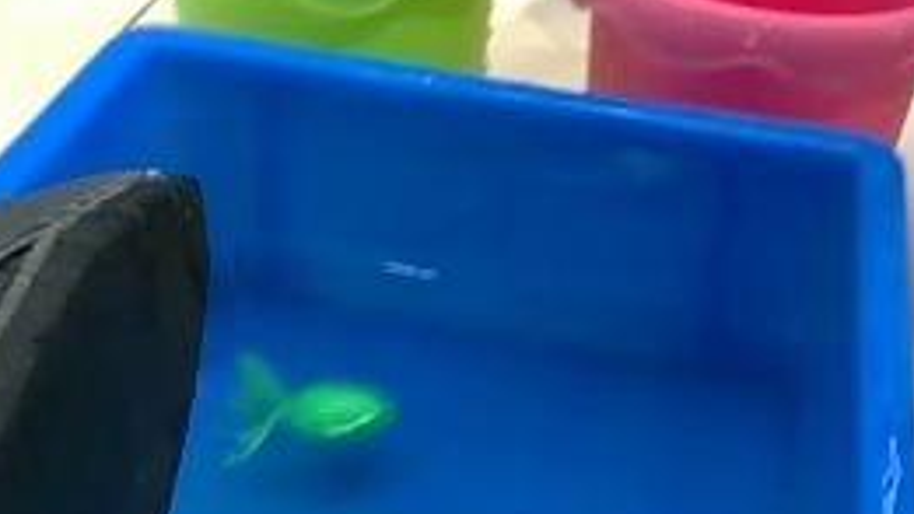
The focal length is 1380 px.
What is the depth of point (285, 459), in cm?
30.6
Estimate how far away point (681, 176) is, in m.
0.318
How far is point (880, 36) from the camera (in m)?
0.338
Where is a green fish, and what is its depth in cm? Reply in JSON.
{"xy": [334, 410], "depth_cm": 30.8}
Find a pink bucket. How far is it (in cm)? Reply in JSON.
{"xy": [845, 26], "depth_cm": 33.7}
